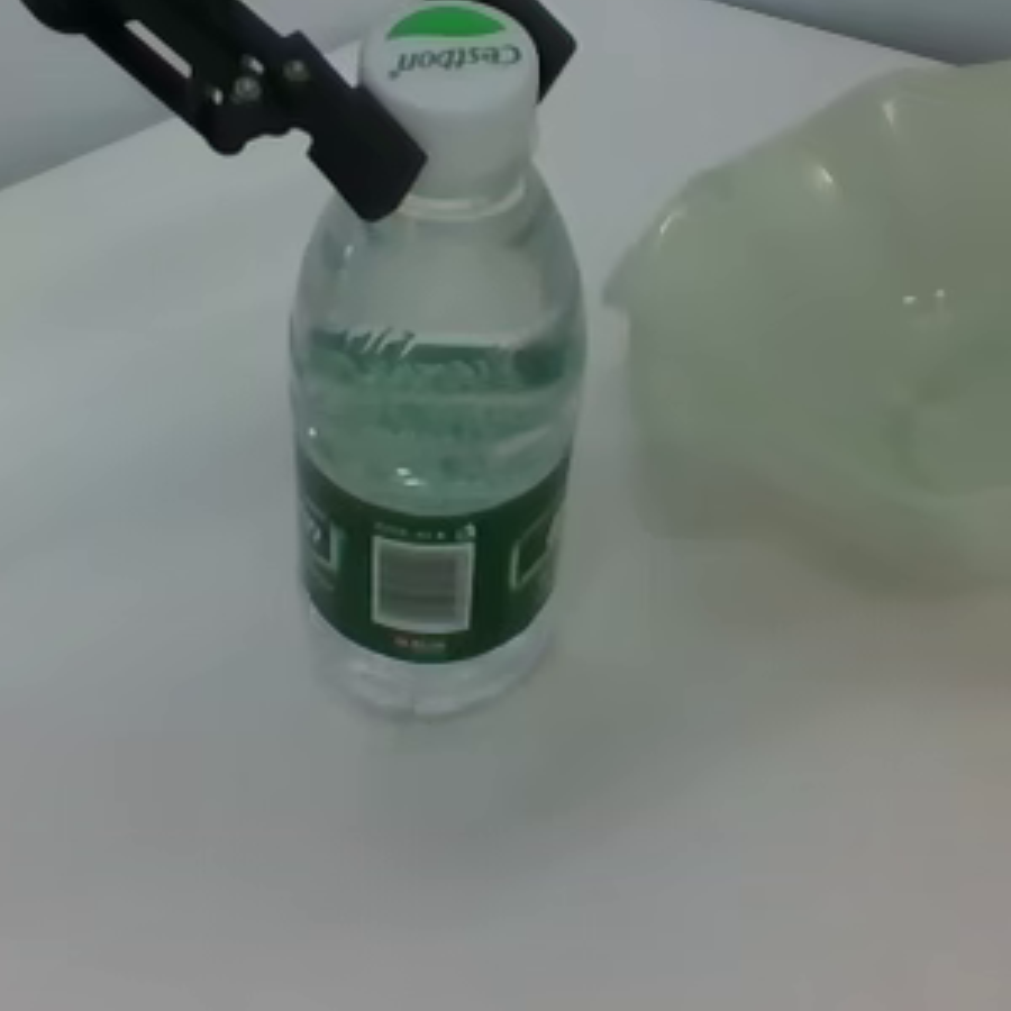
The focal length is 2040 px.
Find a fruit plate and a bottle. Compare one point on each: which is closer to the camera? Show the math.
Fruit plate: at (867, 308), depth ≈ 55.2 cm
Bottle: at (439, 315), depth ≈ 40.6 cm
Compare the depths: 40.6 < 55.2
Closer: bottle
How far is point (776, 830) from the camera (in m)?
0.41
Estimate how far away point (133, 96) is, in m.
0.92
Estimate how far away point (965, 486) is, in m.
0.50
